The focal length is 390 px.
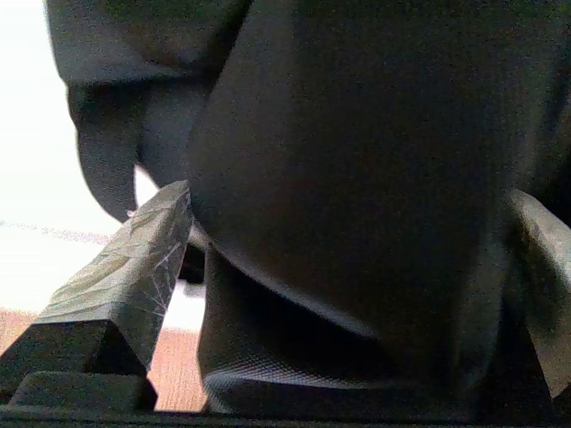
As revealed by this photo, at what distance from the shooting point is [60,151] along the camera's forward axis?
0.23 meters

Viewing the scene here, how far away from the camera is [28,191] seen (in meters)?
0.23

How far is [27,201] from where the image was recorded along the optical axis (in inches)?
9.26

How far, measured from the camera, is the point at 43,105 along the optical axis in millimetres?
215

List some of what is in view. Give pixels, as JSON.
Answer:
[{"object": "black pouch bag", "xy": [354, 197]}]

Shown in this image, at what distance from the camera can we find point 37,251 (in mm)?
252

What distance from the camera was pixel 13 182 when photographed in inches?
8.80

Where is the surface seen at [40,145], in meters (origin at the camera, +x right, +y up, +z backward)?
(-0.138, 0.038, -0.223)

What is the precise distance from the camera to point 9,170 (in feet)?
0.71

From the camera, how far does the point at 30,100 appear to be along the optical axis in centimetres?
20.8
